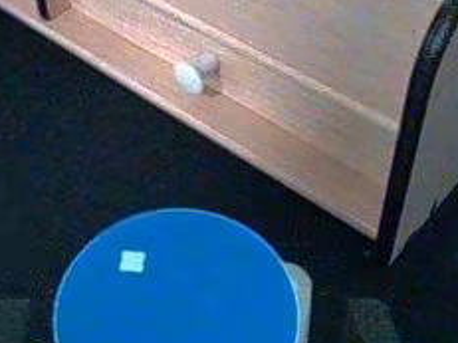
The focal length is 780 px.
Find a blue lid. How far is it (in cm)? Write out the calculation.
Pixel: (177, 306)
Endpoints: (54, 321), (298, 321)
Apparent span = 298 - 54 = 244 px
Physical span: about 5.1 cm
Depth = focal length * physical span / apparent span = 780 * 5.1 / 244 = 16.3 cm
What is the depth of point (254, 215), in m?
0.253
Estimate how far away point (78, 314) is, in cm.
16.7
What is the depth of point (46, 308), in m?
0.234
